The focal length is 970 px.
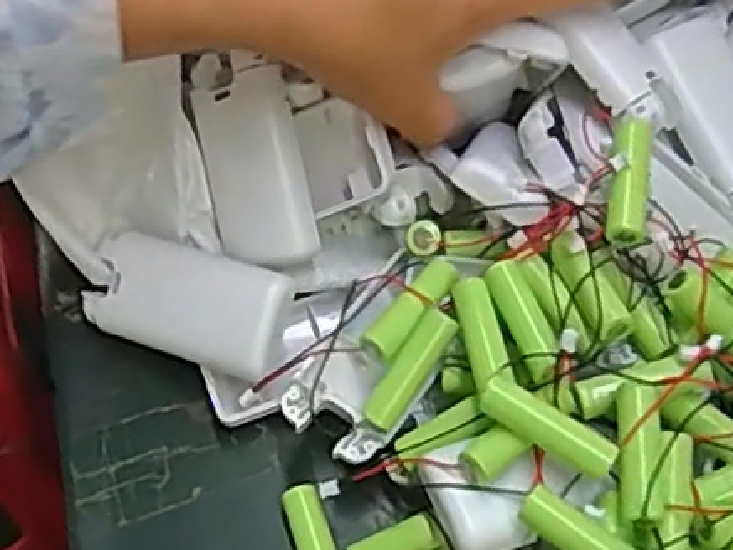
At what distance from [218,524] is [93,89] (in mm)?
171

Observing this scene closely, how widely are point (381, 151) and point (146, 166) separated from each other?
0.099 m

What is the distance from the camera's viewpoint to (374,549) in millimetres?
358

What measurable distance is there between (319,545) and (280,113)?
174 millimetres

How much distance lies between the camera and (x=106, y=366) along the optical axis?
42.1 centimetres

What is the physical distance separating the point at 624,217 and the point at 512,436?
0.296ft

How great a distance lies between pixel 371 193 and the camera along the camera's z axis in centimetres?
39.5

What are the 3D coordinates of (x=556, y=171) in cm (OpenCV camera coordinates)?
(7.8, -4.3, 40.1)

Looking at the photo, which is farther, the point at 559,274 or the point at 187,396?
the point at 187,396

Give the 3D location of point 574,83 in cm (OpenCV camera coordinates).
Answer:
(8.9, -8.2, 41.6)

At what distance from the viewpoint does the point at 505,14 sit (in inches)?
14.97

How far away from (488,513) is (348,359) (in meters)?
0.095

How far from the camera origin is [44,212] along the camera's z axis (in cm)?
40.3

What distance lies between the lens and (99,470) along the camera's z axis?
0.395 meters

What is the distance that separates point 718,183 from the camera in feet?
1.369

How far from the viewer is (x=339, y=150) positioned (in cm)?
42.2

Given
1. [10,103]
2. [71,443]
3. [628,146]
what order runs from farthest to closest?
[71,443] > [628,146] > [10,103]

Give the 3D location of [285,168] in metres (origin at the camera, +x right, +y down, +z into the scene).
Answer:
(-0.033, -0.044, 0.403)

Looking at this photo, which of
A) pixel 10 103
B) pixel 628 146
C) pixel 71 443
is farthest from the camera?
pixel 71 443

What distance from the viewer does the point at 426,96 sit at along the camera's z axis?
0.381 meters

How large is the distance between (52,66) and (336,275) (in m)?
0.147

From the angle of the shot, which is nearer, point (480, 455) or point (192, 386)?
point (480, 455)

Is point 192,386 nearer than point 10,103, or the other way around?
point 10,103
